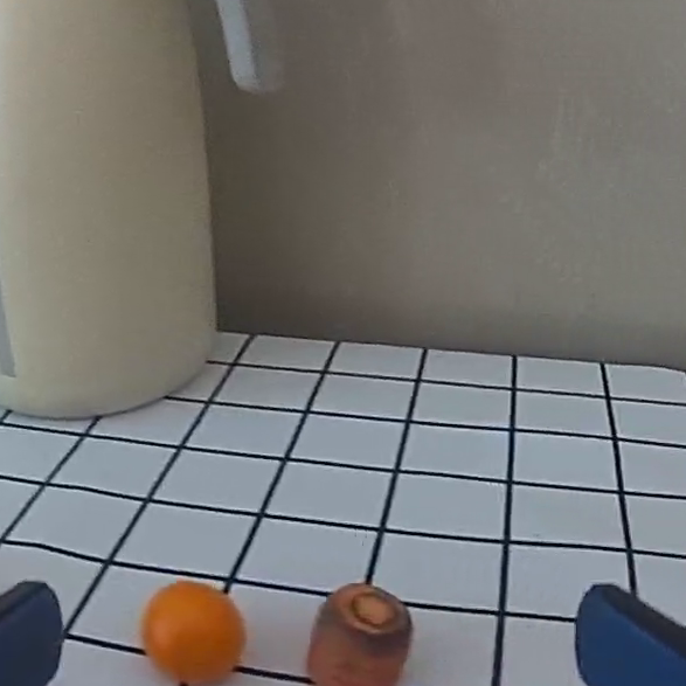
If a cursor that belongs on the brown carrot stub sat on the orange at (192, 623) instead, which way would it be off, right or left? Answer in JSON.
Answer: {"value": "left"}
Trimming the picture from its left side, which would disappear sooner: the orange at (192, 623) or the brown carrot stub? Answer in JSON.
Answer: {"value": "the orange"}
